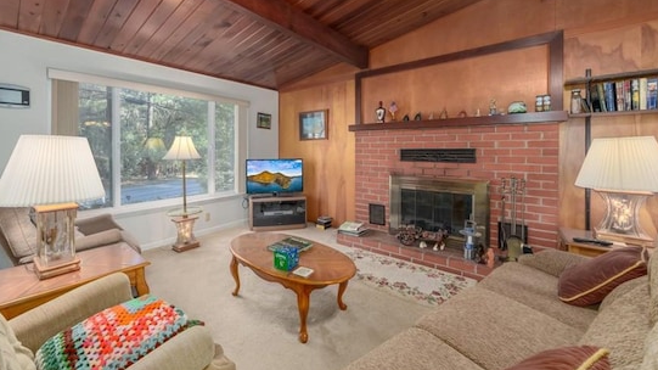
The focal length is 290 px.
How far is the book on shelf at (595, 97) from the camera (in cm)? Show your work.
Opposite edges: (592, 83), (596, 112)
True span ≈ 24.1 cm
Span in pixels = sqrt((596 - 592)^2 + (112 - 83)^2) = 29 px
Depth = focal length * true span / span in pixels = 290 * 24.1 / 29 = 241.0 cm
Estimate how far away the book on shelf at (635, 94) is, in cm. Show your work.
Opposite edges: (635, 78), (635, 110)
True span ≈ 24.8 cm
Span in pixels = 110 - 78 = 32 px
Depth = focal length * true span / span in pixels = 290 * 24.8 / 32 = 224.8 cm
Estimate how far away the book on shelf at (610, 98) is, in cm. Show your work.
Opposite edges: (608, 82), (611, 111)
True span ≈ 24.0 cm
Span in pixels = sqrt((611 - 608)^2 + (111 - 82)^2) = 29 px
Depth = focal length * true span / span in pixels = 290 * 24.0 / 29 = 240.0 cm
